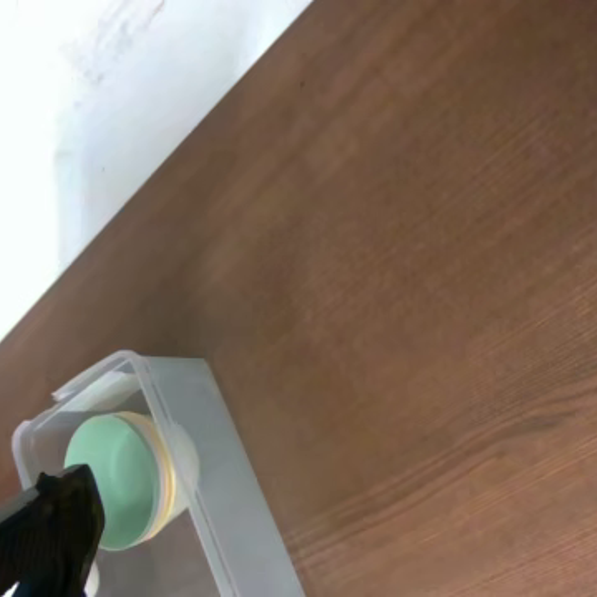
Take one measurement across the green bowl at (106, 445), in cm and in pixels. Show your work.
Actual span ~ 11.5 cm
Opposite edges: (91, 418), (142, 537)
Apparent span = sqrt((142 - 91)**2 + (537 - 418)**2) = 129 px
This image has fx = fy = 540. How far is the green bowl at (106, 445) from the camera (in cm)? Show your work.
Depth = focal length * actual span / apparent span = 540 * 11.5 / 129 = 48.1 cm
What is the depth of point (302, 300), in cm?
48.3
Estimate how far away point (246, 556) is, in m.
0.436
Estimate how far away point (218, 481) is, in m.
0.451
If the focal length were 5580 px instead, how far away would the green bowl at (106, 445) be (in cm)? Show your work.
Depth = focal length * actual span / apparent span = 5580 * 11.5 / 129 = 497.4 cm
